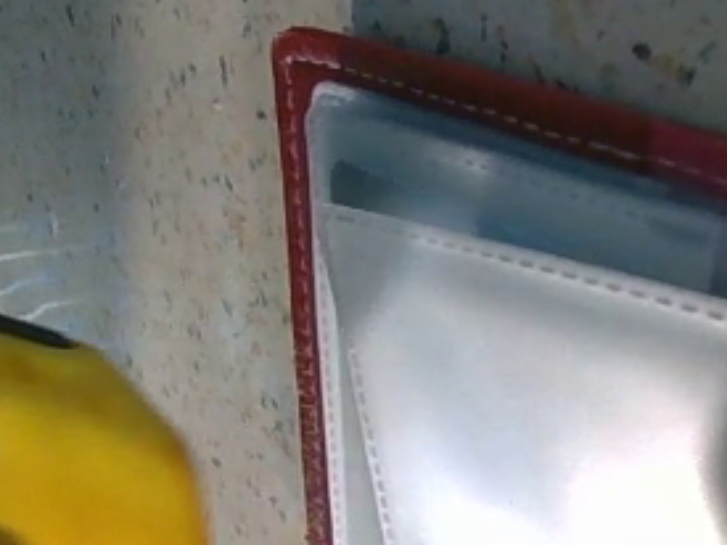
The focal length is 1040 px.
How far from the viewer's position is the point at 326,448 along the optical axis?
145 millimetres

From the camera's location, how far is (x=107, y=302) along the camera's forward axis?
9.93 inches

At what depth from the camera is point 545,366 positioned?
94mm

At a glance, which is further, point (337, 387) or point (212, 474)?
point (212, 474)

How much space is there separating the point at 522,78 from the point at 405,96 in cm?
1.7

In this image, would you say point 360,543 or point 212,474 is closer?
point 360,543

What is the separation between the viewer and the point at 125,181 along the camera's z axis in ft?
0.71

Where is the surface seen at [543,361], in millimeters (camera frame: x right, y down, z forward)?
(17, 8, 95)

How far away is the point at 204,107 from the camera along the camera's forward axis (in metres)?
0.17

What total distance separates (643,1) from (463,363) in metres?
0.04

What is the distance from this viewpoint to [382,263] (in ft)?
0.38

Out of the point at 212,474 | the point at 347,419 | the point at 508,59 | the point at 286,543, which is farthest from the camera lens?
the point at 212,474

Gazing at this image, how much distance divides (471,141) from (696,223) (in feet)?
0.10

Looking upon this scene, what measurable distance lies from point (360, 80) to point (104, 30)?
101 millimetres

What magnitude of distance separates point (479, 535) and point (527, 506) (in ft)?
0.04

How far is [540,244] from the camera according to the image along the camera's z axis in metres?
0.09

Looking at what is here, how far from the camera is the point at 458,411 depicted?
0.358 feet

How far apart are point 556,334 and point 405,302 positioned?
0.02m

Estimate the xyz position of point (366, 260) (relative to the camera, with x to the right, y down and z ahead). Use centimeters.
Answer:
(0.1, -0.1, 11.7)

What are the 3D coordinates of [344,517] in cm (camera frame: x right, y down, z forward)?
(-0.2, 3.3, 14.0)

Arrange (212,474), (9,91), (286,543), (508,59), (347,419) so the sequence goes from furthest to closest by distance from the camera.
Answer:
(9,91) → (212,474) → (286,543) → (347,419) → (508,59)

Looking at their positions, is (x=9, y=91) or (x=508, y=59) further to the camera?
(x=9, y=91)

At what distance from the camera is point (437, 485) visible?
0.12 meters
